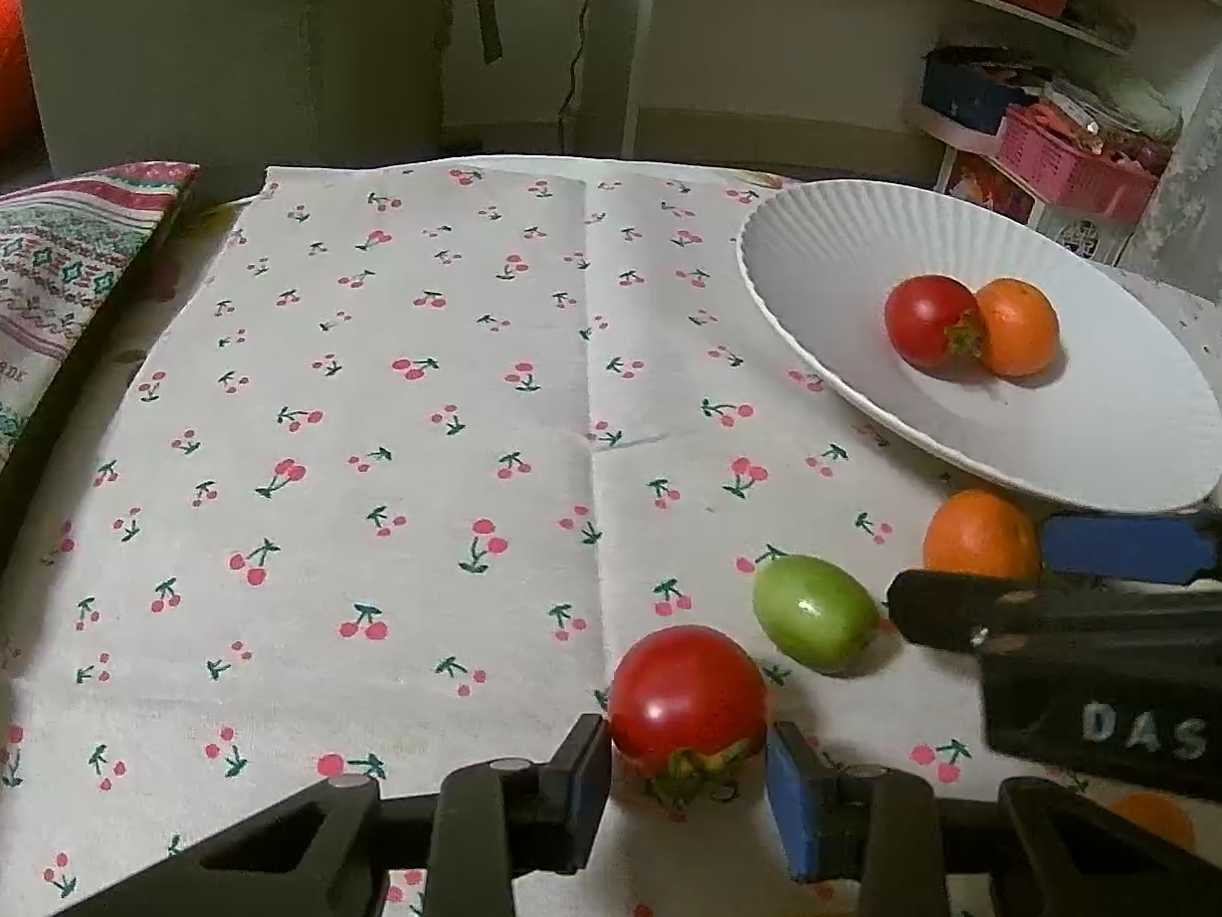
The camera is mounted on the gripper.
Input: Suppose the orange near [1016, 313] moved straight down the image without any sideways drift. Would it end up in the right half of the frame?
Output: yes
Input: If the green fruit near [811, 608] tows the orange near [1016, 313] behind it, which way is the pair heading in the image, left or right?
Output: left
Input: In a top-bottom mirrored copy of this photo, which side shows the red tomato near [933, 322], left or right?
Output: right
Input: If you pan a magnifier downward starting at the photo's top edge, which of the green fruit near [811, 608] or the red tomato near [933, 322] does it pass over first?
Output: the red tomato
